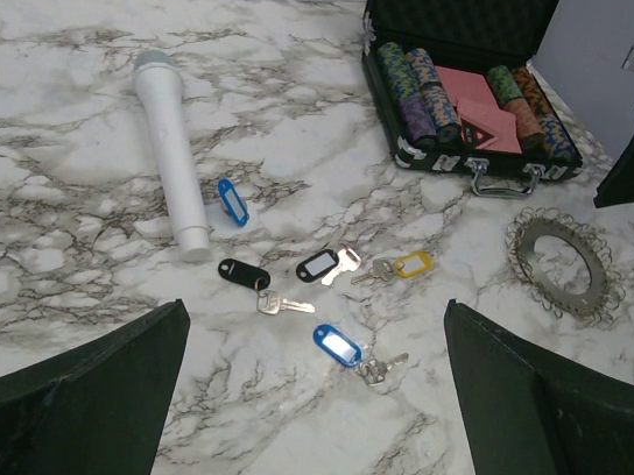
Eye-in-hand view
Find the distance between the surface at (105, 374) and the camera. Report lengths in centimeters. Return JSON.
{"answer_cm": 9.8}
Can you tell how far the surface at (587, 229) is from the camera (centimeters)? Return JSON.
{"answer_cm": 61.4}
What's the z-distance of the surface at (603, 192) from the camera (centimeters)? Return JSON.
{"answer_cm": 52.3}
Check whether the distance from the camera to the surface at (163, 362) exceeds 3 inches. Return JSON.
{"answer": true}
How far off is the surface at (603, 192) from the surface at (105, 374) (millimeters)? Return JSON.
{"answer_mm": 577}
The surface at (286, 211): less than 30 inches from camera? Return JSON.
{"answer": true}
